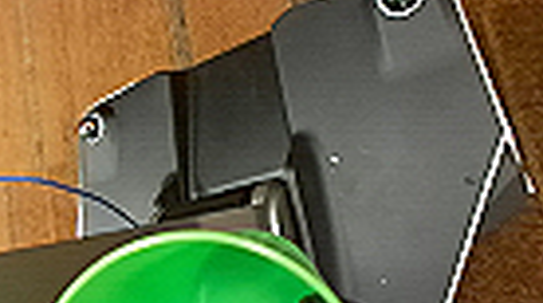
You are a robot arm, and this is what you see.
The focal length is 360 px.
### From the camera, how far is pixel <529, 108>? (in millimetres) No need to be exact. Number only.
605

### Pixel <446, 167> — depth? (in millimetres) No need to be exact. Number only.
379

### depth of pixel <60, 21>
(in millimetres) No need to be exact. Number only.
1136

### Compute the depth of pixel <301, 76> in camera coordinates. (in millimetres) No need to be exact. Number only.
460

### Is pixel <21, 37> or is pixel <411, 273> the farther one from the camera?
pixel <21, 37>

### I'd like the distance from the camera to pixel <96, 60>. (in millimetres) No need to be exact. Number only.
1049

